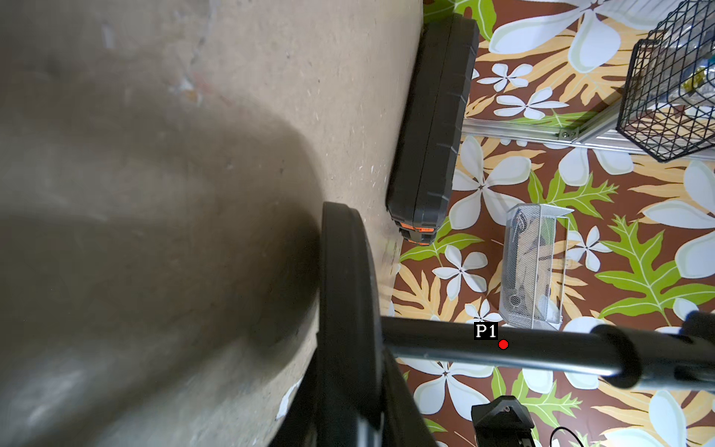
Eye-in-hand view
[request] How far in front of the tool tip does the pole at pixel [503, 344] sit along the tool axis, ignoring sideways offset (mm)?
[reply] For the fingertips to be even with the pole at pixel [503, 344], the arm must advance 11 millimetres.
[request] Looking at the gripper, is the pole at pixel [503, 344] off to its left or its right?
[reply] Compared with the jaws, the pole at pixel [503, 344] is off to the right.
